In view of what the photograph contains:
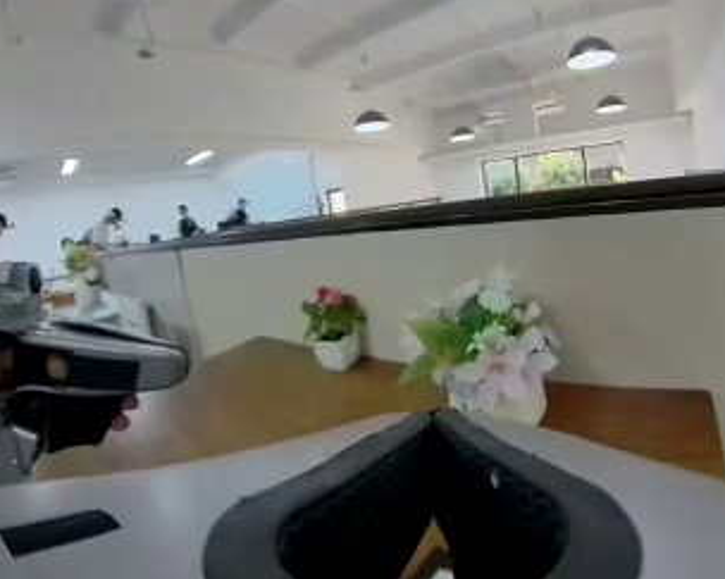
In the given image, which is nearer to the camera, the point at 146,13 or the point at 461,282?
the point at 461,282

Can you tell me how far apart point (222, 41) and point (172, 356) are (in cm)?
494.3

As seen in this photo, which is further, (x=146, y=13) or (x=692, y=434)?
(x=146, y=13)

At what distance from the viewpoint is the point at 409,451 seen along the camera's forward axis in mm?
99

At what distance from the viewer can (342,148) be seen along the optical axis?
5.396 m

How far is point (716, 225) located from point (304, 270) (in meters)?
0.745

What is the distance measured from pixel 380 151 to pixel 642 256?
223.63 inches

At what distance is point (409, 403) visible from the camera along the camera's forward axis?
1.778 ft

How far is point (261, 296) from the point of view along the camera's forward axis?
3.145 feet

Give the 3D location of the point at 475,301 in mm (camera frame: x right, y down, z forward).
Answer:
(135, 16, 419)

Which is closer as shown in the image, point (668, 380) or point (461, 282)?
point (668, 380)

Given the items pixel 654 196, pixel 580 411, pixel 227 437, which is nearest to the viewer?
pixel 654 196

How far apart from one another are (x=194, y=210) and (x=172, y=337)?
4122 mm

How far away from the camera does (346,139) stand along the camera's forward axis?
17.580 feet

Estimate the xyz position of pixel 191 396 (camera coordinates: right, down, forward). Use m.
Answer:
(-0.333, 0.211, 0.694)

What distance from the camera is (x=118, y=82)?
3.496m

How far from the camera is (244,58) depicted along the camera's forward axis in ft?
14.039

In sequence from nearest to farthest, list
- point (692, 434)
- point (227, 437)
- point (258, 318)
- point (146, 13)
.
point (692, 434) < point (227, 437) < point (258, 318) < point (146, 13)

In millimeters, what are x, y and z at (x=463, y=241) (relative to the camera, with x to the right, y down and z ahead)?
(153, -71, 528)

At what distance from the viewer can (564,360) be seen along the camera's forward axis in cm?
47.3

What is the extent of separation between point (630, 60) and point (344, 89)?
14.494 feet

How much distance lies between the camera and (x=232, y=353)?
903mm

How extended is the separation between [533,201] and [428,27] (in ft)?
15.283
